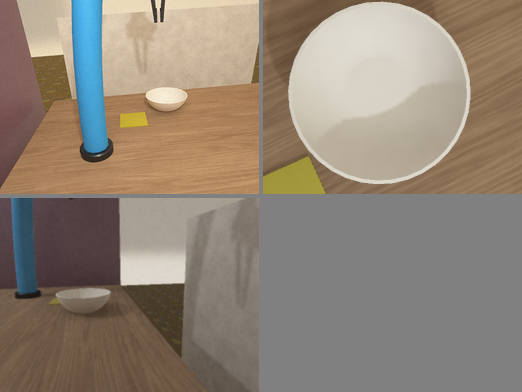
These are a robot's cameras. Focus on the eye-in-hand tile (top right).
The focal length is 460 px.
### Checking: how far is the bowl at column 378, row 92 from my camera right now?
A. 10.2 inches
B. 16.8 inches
B.

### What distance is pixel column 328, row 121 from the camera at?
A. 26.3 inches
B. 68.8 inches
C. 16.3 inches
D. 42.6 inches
C.

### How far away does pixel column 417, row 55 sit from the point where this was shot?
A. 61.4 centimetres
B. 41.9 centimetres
B.

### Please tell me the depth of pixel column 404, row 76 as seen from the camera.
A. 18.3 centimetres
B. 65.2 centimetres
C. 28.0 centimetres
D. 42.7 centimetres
D.

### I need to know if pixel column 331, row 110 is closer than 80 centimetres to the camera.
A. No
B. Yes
B.

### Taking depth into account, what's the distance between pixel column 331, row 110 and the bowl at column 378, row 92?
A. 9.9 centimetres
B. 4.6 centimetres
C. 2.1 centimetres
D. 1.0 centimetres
B.

